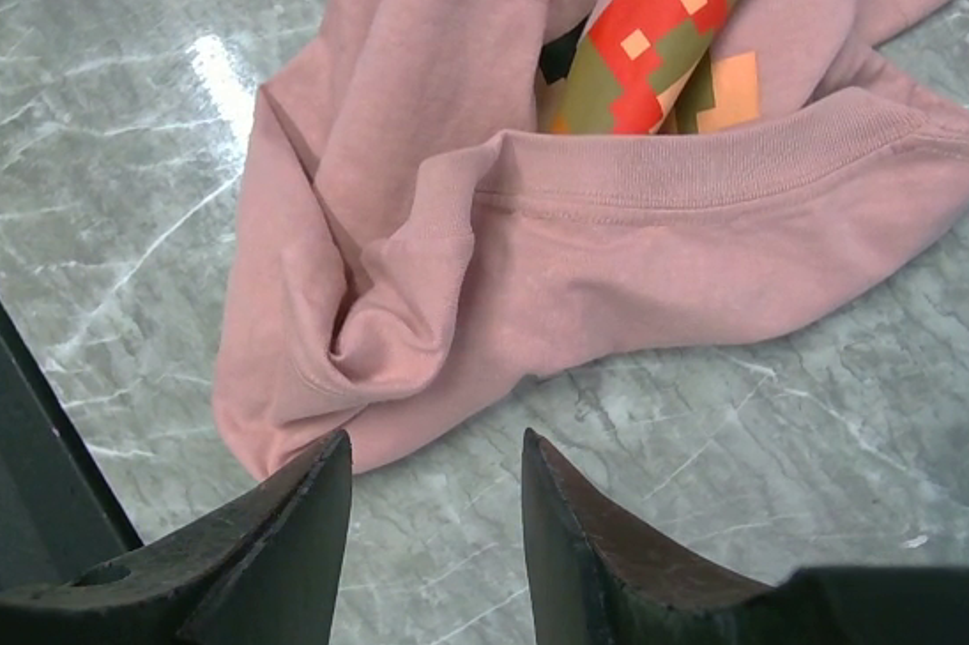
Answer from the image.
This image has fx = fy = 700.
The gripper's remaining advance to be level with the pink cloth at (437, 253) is 77mm.
